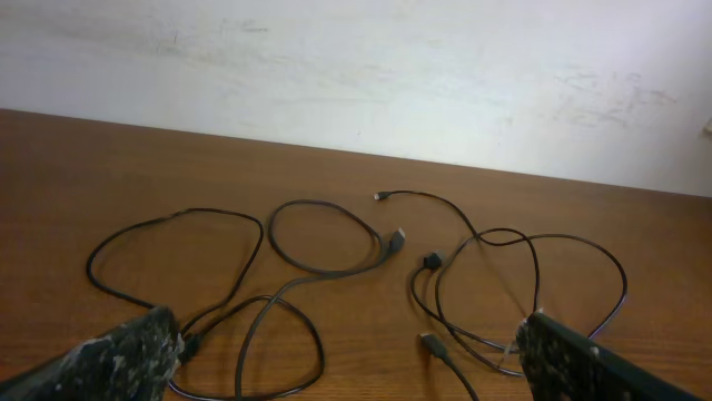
Work out which of pixel (x=247, y=348) and pixel (x=429, y=250) is closer to the camera.
pixel (x=247, y=348)
What depth would a depth sensor at the camera report for pixel (x=524, y=117)? [metres]
approximately 0.651 meters
How far into the scene is pixel (x=78, y=46), counting from the camera? [metres]
approximately 0.503 meters
